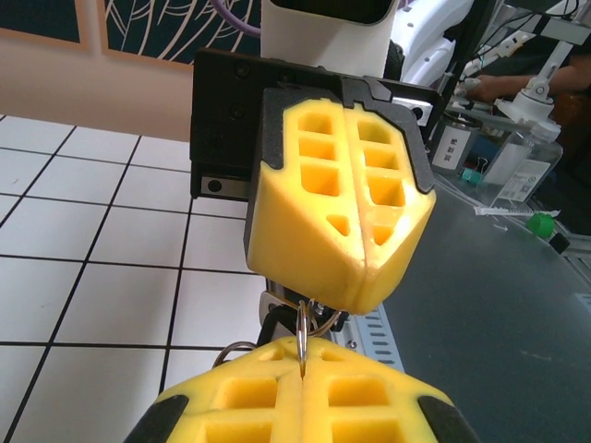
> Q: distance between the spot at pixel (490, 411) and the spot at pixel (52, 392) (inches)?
15.9 in
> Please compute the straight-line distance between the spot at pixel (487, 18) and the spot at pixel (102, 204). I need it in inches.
19.9 in
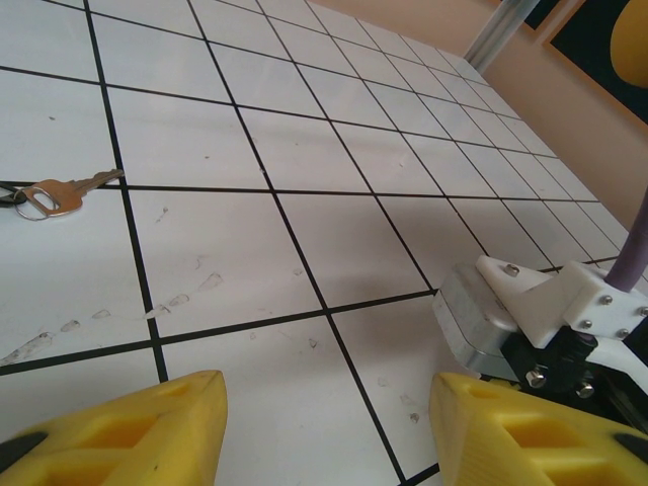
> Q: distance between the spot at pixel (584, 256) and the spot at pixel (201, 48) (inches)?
19.0 in
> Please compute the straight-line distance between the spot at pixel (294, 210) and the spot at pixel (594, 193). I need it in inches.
25.4 in
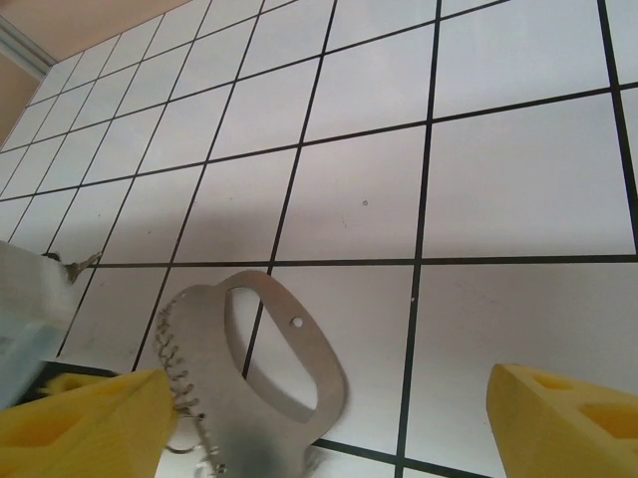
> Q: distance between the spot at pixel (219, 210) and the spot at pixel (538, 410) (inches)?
11.0 in
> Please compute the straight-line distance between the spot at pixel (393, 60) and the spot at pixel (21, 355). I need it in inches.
11.5 in
